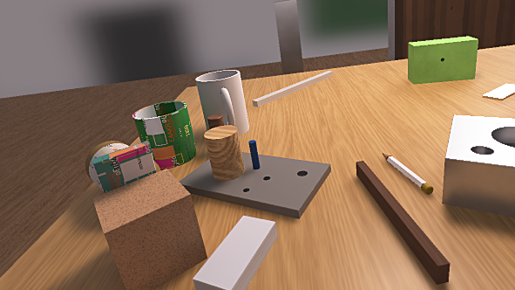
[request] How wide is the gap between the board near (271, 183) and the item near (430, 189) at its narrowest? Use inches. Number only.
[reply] 2.5
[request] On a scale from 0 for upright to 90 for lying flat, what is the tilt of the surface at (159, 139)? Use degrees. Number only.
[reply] 1
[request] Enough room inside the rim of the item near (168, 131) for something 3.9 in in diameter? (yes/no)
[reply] No.
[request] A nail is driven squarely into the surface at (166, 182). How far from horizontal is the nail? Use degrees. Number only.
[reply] 90
